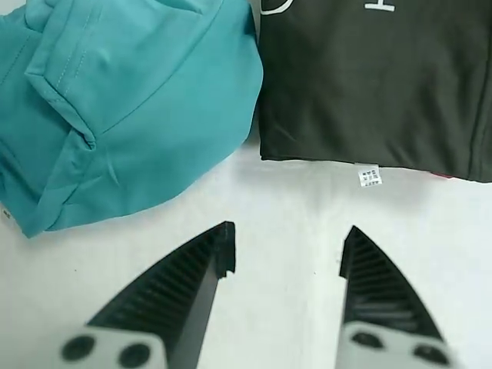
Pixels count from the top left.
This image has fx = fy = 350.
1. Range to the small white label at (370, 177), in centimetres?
The depth is 21.8 centimetres.
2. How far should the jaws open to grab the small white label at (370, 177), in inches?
I'd say 0.5 inches.
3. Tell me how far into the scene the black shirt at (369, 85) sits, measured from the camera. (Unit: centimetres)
The black shirt at (369, 85) sits about 21.7 centimetres away.
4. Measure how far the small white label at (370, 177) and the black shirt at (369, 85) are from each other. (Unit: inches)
That's roughly 2.3 inches.
